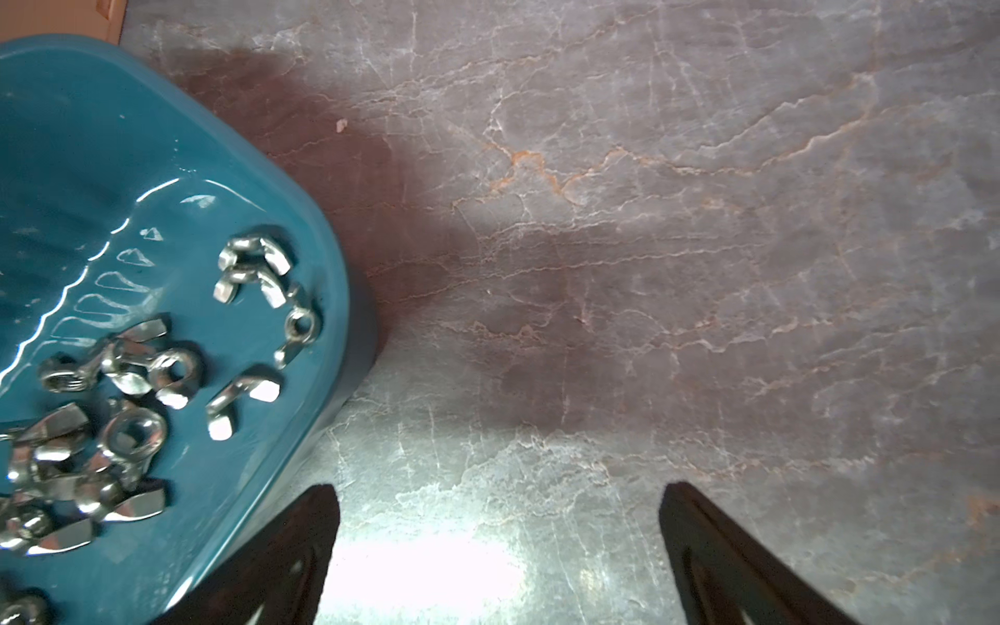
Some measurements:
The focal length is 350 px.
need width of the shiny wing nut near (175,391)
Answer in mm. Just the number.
24
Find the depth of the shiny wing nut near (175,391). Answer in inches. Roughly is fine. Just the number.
6
